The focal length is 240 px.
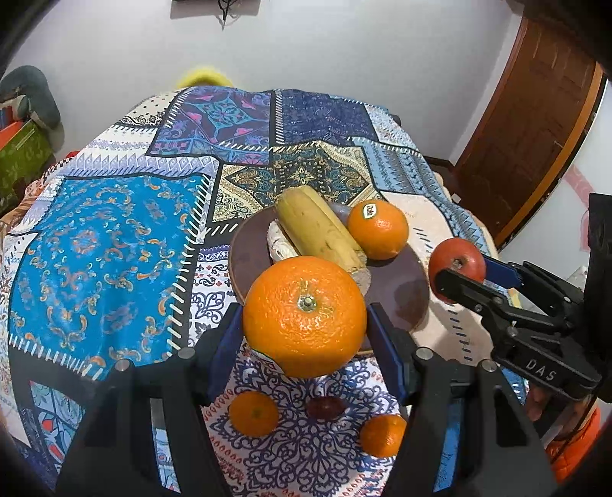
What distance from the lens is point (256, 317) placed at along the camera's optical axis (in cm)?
9.8

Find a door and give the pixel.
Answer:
(536, 126)

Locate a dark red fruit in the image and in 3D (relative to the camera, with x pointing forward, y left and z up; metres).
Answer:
[325, 408], at (0.138, -0.013, -0.115)

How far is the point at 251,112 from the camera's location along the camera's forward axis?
0.39 m

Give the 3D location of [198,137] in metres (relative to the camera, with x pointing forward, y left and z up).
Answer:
(0.306, 0.166, 0.167)

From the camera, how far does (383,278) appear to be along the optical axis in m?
0.23

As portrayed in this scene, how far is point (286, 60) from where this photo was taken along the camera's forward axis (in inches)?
35.27

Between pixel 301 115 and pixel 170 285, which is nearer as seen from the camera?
pixel 170 285

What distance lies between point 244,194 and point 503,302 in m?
0.28

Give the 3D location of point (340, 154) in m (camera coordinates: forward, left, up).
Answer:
(0.366, -0.055, 0.152)

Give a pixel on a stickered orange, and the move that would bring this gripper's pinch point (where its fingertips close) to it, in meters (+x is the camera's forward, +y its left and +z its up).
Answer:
(378, 229), offset (0.081, -0.067, 0.051)

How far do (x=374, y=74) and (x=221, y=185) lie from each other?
129.9 cm

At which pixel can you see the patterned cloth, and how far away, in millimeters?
[107, 260], 159 millimeters

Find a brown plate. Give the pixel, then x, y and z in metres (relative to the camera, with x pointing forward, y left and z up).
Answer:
[249, 260], at (0.198, 0.049, -0.012)

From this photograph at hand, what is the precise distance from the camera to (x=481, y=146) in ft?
4.79

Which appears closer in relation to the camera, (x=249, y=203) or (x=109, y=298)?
(x=109, y=298)

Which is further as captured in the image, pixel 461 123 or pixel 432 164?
pixel 432 164

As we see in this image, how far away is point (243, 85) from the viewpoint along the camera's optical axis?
94.9 cm

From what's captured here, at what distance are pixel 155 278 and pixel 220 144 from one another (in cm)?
24.1

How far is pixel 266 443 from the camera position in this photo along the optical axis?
12.2 centimetres

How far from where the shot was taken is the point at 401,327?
0.17 m

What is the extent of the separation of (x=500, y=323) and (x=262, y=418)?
15.1cm
